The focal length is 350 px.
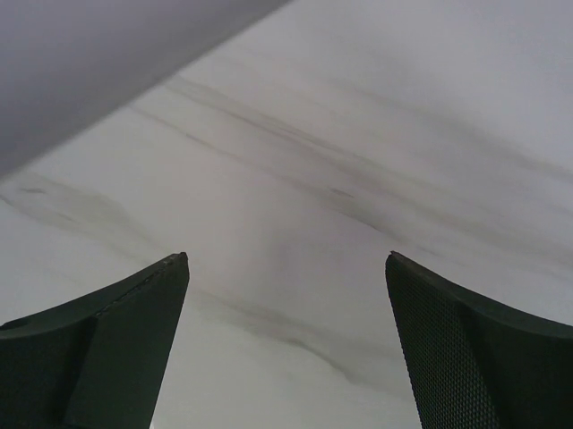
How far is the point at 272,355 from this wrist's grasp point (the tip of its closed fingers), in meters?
0.100

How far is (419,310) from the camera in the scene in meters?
0.111

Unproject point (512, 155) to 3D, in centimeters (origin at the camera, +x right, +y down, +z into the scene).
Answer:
(17.3, -4.7, 26.6)

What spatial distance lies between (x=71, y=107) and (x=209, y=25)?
139 millimetres

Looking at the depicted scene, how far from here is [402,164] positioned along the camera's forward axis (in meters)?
0.263

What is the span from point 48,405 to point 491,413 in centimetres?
9.0

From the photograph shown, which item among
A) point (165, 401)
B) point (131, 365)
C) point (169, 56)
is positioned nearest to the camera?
point (131, 365)

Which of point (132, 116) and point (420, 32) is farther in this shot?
point (420, 32)

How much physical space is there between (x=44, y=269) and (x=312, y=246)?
0.184 m

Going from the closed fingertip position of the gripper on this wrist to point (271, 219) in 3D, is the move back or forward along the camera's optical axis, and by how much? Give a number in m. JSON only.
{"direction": "forward", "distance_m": 0.099}

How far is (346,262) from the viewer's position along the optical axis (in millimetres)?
240

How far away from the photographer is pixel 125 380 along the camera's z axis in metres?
0.097

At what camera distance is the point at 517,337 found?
2.49 inches

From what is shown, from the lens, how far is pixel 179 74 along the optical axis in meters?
0.287

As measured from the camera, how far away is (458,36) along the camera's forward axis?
0.990ft

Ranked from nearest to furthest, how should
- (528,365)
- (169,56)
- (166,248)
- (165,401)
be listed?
(528,365), (165,401), (166,248), (169,56)

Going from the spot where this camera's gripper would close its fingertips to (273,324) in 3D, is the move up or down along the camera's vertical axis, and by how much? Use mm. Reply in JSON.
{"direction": "down", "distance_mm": 53}

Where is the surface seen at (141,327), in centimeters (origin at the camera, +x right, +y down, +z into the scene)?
(-4.4, 3.4, 10.6)

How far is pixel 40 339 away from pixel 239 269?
0.174 metres

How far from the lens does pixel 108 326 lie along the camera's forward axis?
8.8cm

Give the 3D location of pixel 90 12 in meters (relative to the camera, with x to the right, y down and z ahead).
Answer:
(-0.152, -0.159, 0.270)

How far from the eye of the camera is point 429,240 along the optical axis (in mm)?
245

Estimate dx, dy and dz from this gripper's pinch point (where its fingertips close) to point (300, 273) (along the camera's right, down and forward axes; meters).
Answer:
(0.016, 0.021, 0.087)

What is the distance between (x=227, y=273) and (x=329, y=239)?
0.074 m

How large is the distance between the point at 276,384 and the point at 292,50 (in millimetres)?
258

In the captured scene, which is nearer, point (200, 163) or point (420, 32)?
point (200, 163)

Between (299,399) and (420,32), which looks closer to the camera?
(299,399)
